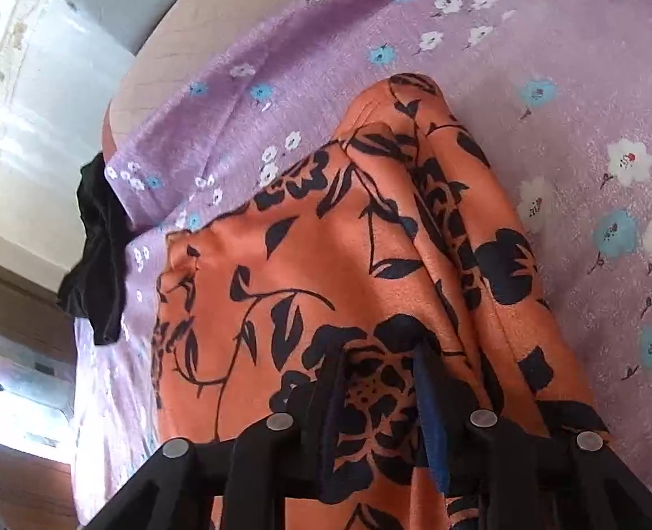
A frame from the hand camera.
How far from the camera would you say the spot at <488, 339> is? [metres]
0.096 m from the camera.
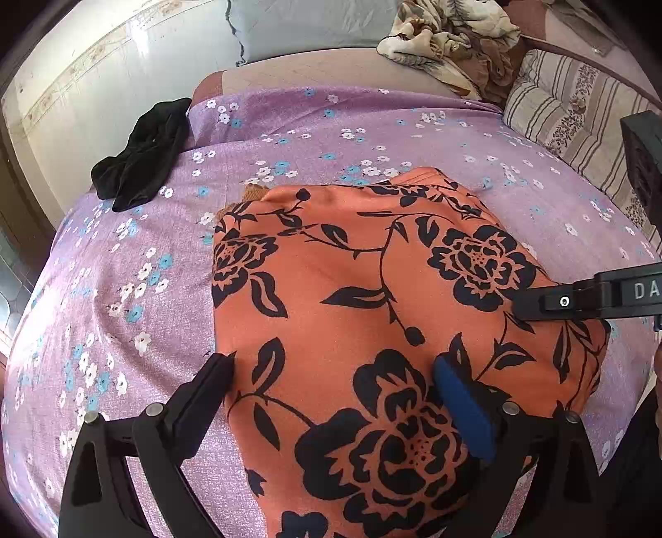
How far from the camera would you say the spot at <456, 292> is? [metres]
0.129 m from the camera.
